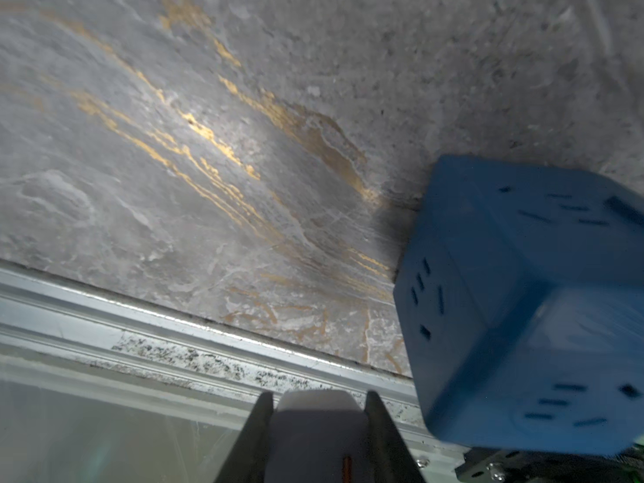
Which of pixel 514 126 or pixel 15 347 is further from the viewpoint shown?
pixel 15 347

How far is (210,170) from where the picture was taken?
0.104 m

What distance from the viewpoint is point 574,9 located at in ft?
0.262

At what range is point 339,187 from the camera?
10.8 cm

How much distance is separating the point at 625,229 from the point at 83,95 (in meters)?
0.153

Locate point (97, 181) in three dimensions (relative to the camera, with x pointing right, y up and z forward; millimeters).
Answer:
(-82, 20, 107)

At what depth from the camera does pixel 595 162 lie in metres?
0.102

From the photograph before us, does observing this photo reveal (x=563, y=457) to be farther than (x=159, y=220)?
Yes

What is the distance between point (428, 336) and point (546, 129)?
0.243 ft

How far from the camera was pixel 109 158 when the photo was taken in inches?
4.03

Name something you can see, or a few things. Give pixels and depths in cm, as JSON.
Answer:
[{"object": "blue cube socket", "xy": [572, 303], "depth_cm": 5.5}, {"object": "grey plug", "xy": [316, 439], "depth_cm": 7.7}]

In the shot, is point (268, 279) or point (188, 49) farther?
point (268, 279)

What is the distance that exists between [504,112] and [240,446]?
11.8 cm

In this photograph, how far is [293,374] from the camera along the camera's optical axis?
167 mm

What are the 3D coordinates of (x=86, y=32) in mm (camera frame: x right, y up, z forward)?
(-66, 55, 83)

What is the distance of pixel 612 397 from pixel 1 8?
18.3 cm

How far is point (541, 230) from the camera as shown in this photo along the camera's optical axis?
6.5cm

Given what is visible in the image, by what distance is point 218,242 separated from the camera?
0.121 metres
